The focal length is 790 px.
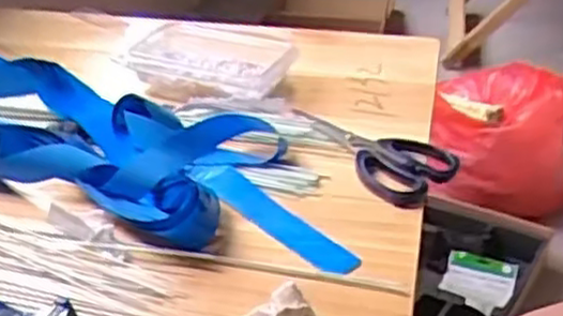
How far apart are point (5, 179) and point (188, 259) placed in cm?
22.5

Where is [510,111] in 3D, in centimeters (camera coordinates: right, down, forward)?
(39.2, -7.8, 138.1)

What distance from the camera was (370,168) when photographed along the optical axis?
0.752 metres

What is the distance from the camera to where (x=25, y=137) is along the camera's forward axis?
2.535 ft

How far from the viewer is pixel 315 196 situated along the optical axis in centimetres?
73.1

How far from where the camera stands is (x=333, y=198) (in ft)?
2.395

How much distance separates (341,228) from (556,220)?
1035mm

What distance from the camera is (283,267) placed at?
649mm

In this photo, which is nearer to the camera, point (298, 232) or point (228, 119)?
point (298, 232)

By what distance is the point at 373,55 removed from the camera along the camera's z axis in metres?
0.970

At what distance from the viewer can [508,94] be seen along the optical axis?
4.648 ft

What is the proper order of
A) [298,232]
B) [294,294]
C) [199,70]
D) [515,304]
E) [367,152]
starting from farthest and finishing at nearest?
[515,304] > [199,70] > [367,152] > [298,232] > [294,294]

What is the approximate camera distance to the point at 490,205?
4.886ft

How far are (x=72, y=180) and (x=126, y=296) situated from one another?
0.162 metres

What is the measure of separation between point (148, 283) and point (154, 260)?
0.085ft

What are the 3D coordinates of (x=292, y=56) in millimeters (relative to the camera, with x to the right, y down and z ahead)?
(13, -119, 935)

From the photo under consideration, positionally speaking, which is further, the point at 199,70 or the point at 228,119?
the point at 199,70

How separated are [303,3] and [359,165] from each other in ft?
6.474

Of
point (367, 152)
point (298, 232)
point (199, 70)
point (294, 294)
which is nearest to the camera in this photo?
point (294, 294)

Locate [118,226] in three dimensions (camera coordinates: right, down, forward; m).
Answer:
(-0.141, 0.059, 0.675)

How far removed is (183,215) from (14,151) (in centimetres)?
20.5

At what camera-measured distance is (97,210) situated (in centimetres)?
69.1

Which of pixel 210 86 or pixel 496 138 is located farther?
pixel 496 138
